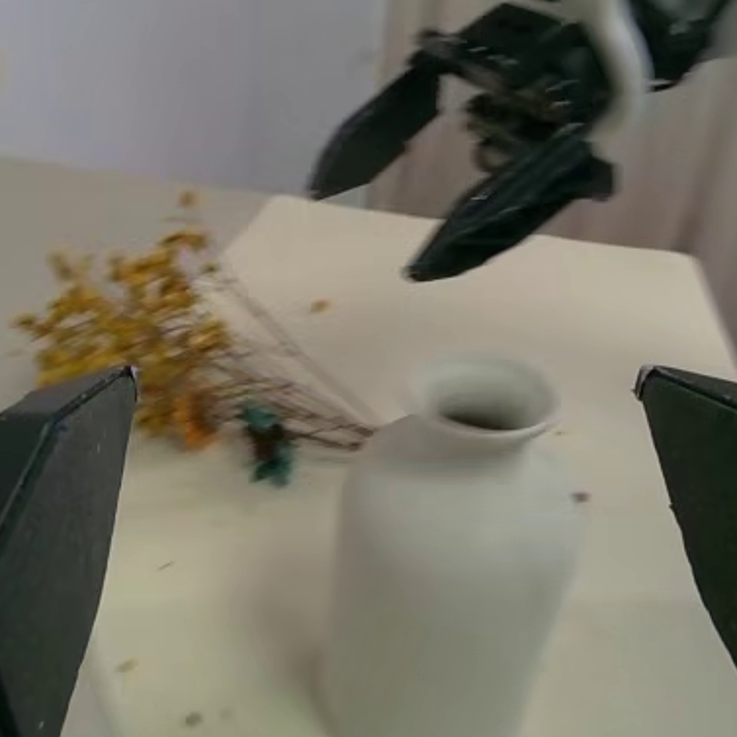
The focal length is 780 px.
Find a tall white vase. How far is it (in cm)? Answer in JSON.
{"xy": [460, 515], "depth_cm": 22.0}
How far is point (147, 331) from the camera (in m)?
0.40
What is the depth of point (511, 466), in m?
0.22
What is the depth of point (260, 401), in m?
0.42
